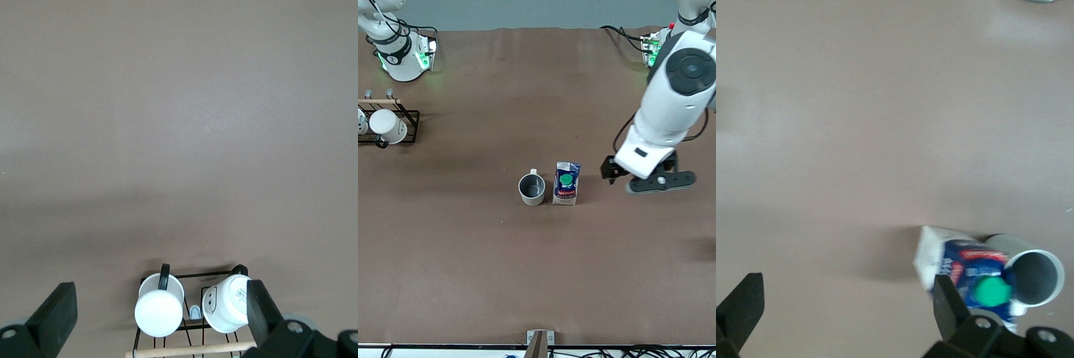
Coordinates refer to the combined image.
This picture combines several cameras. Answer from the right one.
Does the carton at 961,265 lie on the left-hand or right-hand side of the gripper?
right
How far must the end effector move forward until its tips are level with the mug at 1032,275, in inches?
approx. 11.0 inches
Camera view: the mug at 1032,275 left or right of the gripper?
right
